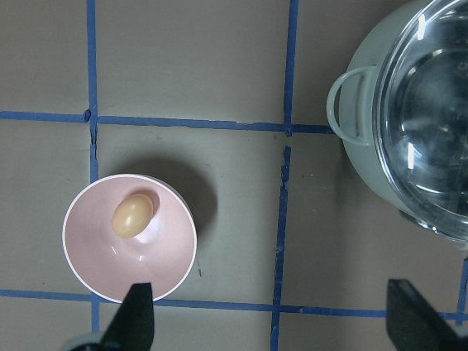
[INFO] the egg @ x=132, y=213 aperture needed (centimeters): 5.7
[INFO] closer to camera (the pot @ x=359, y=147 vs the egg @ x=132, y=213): pot
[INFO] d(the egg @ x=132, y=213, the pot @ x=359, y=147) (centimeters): 26.4
